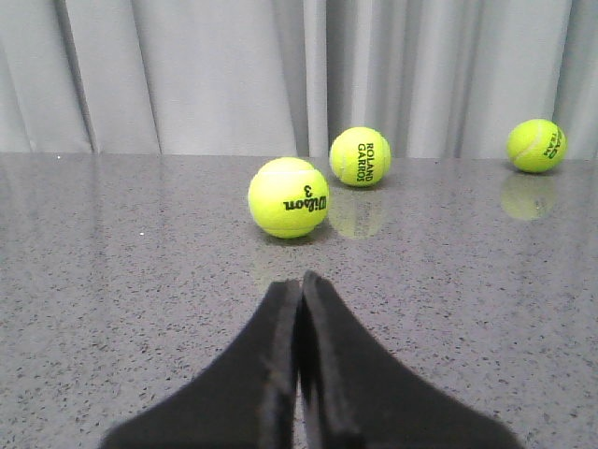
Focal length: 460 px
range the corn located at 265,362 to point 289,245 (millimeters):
no corn visible
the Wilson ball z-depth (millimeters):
356
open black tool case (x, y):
not in the image
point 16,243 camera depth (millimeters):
386
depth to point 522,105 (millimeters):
617
